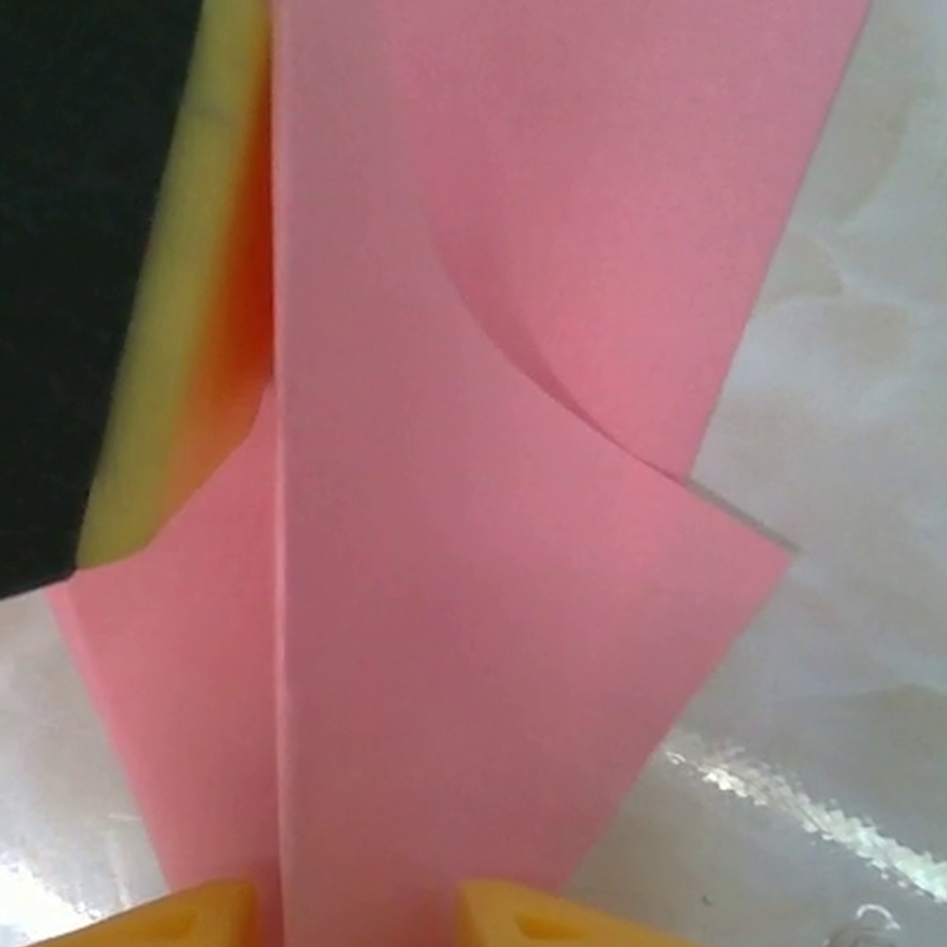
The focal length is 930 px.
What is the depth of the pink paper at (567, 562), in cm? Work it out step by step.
Physical span ≈ 5.2 cm
Endpoints: (281, 564), (784, 561)
Span in the image = √((784 - 281)² + (564 - 561)²) = 503 px
Distance = focal length × physical span / span in the image = 930 × 5.2 / 503 = 9.6 cm
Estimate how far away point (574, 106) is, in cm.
9.7
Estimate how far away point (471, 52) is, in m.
0.099
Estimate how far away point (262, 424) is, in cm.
10.1
